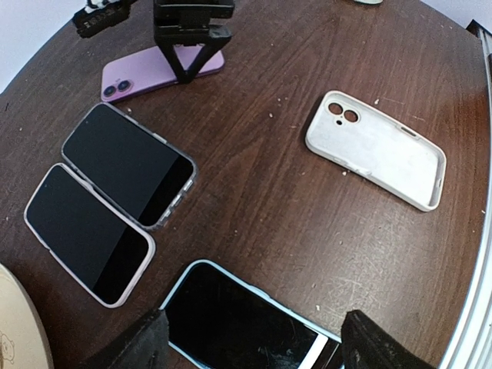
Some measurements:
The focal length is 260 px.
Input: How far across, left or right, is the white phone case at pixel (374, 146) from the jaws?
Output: Right by 4.7 inches.
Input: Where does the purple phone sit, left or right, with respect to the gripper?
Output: Left.
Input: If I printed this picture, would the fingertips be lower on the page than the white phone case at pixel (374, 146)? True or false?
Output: True.
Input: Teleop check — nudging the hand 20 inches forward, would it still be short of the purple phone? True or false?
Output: False.
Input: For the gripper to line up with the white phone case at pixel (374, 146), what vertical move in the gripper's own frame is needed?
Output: Up by 1.2 inches.
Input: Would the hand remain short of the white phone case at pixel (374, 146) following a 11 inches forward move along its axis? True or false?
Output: False.
